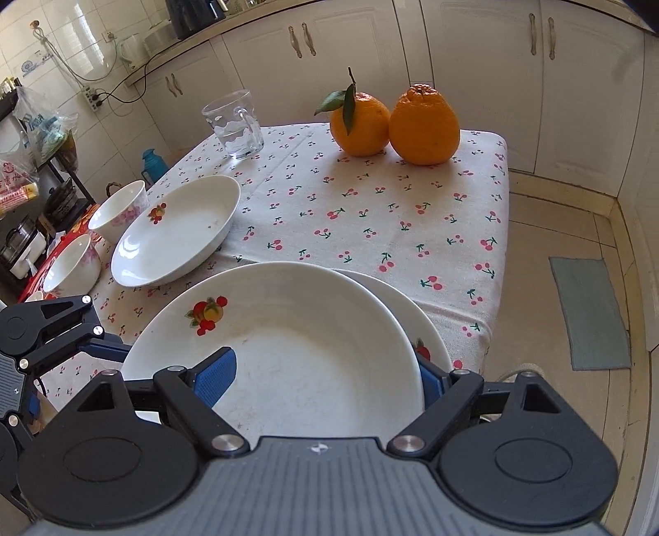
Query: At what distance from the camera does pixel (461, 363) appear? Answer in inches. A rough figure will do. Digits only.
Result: 7
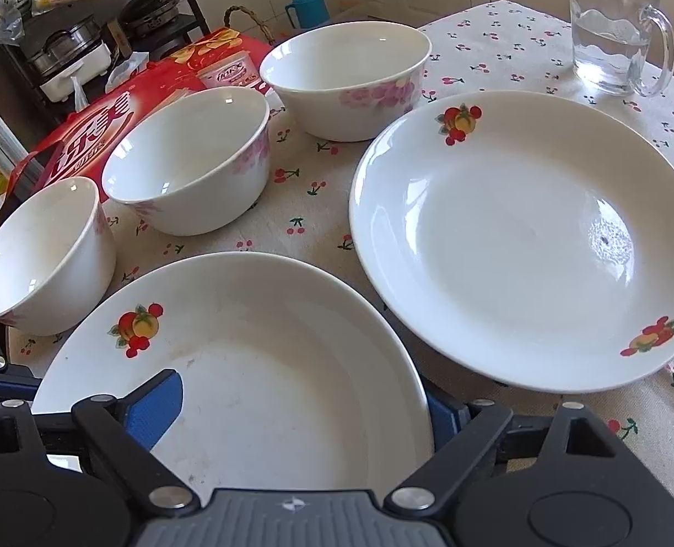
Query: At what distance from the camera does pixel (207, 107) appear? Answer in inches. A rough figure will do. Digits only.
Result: 10
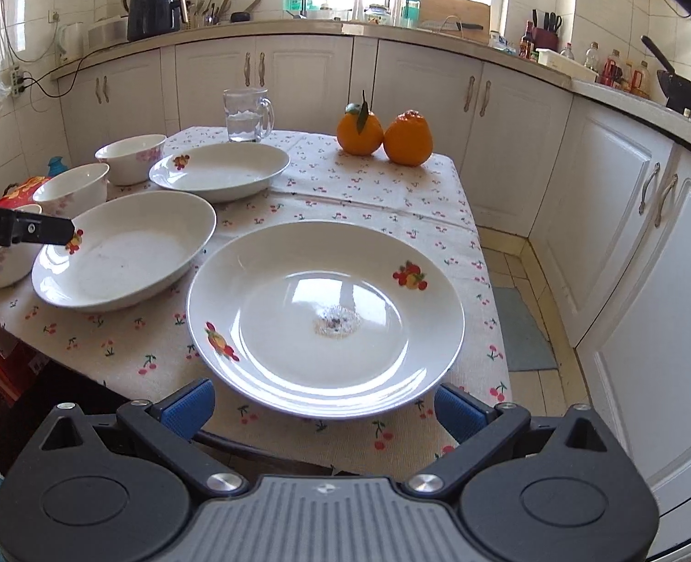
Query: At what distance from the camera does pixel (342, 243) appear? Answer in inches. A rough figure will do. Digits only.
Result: 11
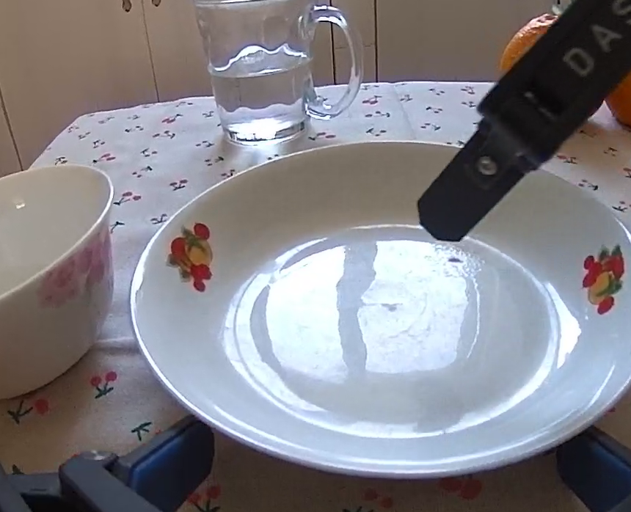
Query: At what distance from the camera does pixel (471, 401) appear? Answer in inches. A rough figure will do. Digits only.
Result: 6
